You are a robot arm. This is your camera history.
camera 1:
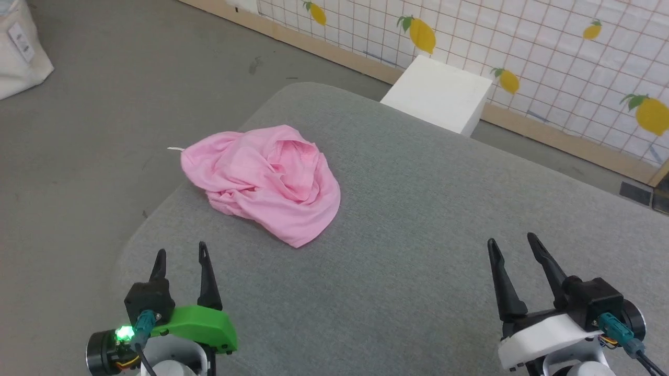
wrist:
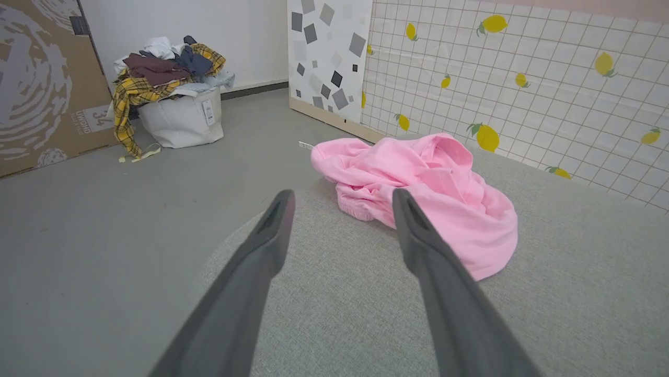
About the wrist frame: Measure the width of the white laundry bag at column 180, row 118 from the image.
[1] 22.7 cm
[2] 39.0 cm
1
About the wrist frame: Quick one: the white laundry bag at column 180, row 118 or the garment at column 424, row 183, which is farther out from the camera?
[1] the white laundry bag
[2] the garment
1
